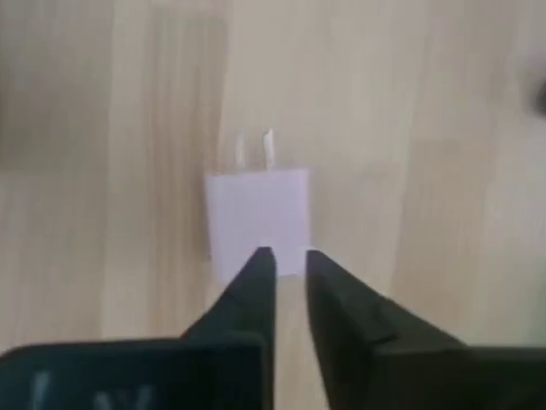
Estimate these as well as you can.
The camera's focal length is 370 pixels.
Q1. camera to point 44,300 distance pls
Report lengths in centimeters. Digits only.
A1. 16.0

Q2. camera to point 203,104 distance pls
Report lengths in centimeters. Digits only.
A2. 16.0

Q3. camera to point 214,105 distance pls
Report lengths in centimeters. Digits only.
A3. 16.1

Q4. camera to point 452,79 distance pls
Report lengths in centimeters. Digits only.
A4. 18.1

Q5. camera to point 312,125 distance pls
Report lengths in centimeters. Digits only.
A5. 17.1

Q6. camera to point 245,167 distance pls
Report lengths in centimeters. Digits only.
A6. 16.8

